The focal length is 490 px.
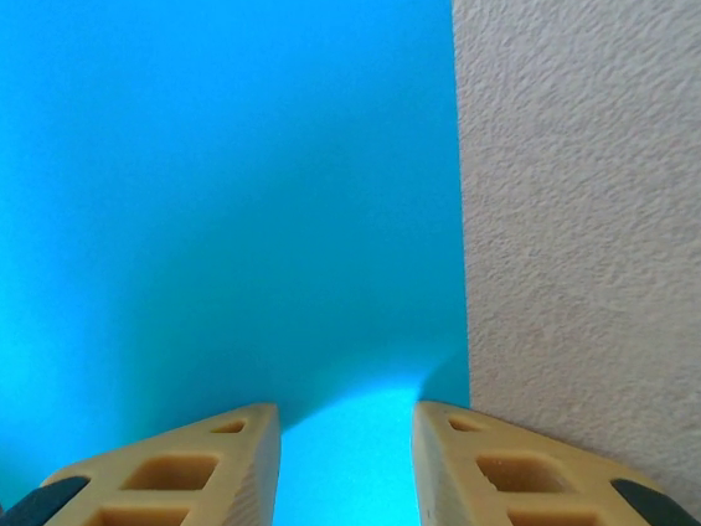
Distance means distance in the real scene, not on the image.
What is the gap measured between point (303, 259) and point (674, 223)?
56 mm

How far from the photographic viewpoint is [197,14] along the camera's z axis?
0.07 metres

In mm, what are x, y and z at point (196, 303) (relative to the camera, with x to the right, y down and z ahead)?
(-31, 8, 99)

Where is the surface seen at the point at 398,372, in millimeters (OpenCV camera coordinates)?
(9, 20, 91)

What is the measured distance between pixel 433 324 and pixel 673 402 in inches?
1.37

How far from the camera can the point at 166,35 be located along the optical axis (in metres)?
0.08

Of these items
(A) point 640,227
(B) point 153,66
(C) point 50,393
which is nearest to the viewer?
(A) point 640,227

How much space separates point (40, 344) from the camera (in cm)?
10.5

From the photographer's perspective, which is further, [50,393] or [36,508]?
[50,393]

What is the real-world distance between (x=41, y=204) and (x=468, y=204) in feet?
0.26

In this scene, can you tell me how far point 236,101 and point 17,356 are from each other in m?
0.08

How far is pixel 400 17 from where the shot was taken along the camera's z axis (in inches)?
2.44

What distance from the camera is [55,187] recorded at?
0.09m

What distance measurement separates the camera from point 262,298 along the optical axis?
0.313 feet

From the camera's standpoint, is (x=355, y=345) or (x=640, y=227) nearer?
(x=640, y=227)

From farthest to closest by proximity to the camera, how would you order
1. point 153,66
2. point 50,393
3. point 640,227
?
point 50,393 → point 153,66 → point 640,227

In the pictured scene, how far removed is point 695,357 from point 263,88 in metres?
0.07

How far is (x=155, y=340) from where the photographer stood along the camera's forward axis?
0.10 metres

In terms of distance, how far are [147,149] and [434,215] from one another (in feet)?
0.17

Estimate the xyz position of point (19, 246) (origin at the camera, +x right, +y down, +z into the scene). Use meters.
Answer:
(-0.066, -0.003, 0.096)

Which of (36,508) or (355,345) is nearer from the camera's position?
(36,508)

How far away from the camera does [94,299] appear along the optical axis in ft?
0.32

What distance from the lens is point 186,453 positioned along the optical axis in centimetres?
7.3
